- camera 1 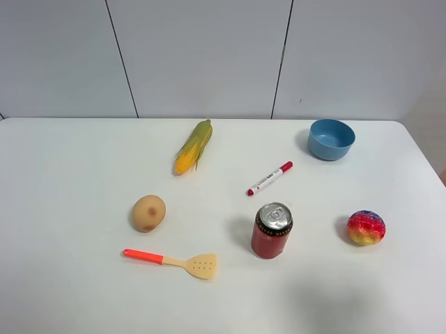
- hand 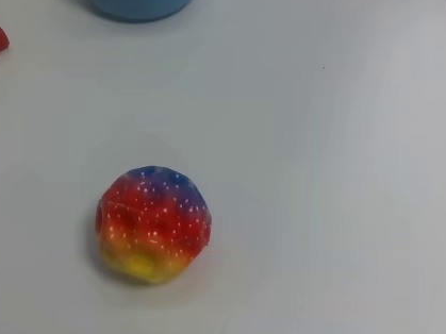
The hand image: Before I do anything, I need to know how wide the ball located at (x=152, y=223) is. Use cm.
6.8
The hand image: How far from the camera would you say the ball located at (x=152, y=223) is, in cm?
35.8
